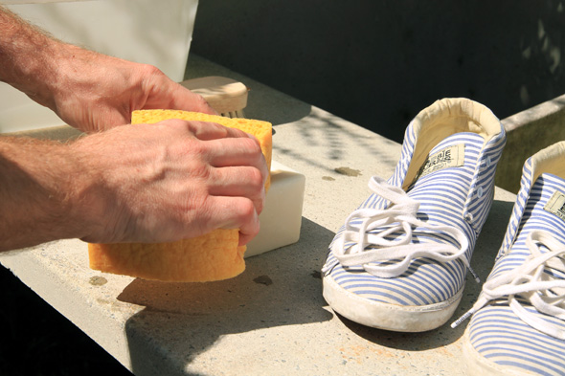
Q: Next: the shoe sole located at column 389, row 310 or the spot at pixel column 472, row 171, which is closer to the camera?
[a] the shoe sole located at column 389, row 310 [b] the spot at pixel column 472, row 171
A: a
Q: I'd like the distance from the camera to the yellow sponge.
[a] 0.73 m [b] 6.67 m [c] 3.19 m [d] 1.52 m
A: a
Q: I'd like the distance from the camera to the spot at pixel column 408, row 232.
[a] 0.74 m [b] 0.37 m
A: a
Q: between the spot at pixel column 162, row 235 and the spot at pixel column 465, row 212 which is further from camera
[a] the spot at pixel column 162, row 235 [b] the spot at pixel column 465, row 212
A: b
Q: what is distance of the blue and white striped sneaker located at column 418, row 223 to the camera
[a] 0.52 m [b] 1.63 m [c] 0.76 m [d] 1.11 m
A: c
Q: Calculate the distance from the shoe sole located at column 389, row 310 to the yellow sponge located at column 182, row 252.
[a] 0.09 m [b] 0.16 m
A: b
